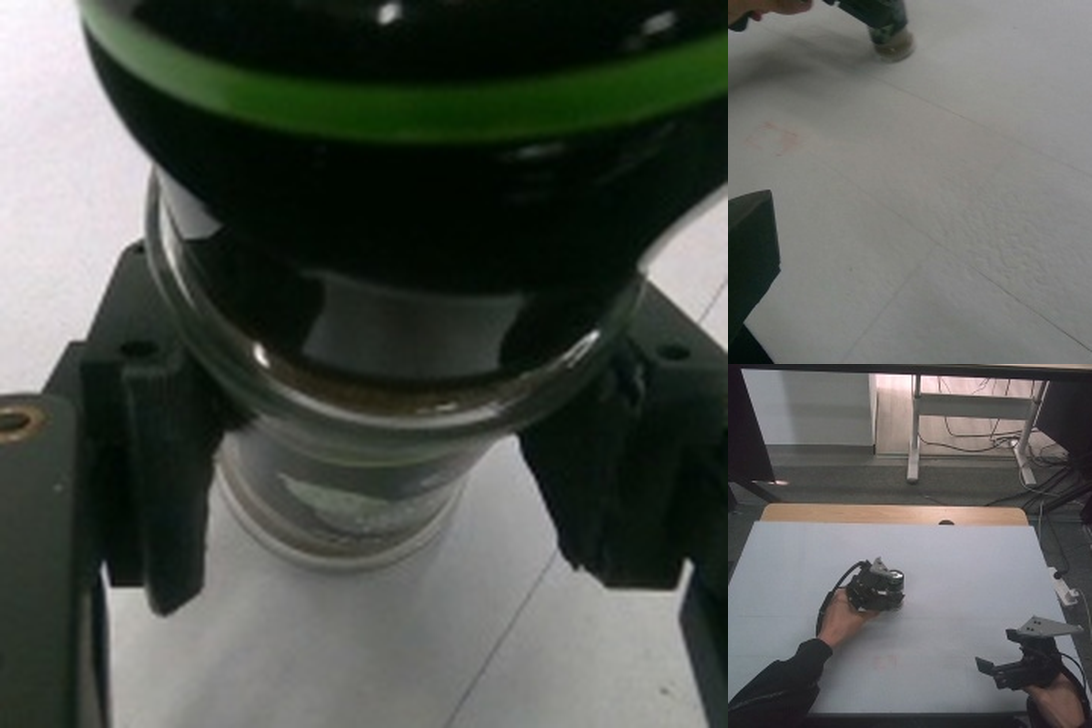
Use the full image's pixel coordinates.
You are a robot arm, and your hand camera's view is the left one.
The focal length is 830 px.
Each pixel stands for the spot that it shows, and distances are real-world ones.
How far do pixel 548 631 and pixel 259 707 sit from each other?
4.7 centimetres

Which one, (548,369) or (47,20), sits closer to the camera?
(548,369)

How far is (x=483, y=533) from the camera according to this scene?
13.9cm

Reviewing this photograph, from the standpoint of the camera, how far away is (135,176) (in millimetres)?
159

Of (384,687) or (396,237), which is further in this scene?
(384,687)

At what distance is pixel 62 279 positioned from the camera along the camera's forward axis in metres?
0.149

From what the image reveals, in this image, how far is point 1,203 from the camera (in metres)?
0.154

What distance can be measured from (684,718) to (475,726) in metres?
0.033

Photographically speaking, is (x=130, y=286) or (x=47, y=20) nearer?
(x=130, y=286)

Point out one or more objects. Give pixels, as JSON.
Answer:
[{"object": "dark glass bottle", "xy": [399, 328]}]

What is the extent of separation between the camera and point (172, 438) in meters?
0.060

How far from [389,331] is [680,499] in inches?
1.21

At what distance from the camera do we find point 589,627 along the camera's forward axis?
5.29 inches

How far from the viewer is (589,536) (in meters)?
0.070

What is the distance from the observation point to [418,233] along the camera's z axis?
0.126 ft

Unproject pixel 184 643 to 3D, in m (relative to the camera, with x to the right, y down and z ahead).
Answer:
(-0.028, 0.044, 0.127)

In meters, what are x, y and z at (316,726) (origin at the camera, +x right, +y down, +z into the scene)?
(-0.007, 0.055, 0.124)

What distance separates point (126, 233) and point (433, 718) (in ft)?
0.331
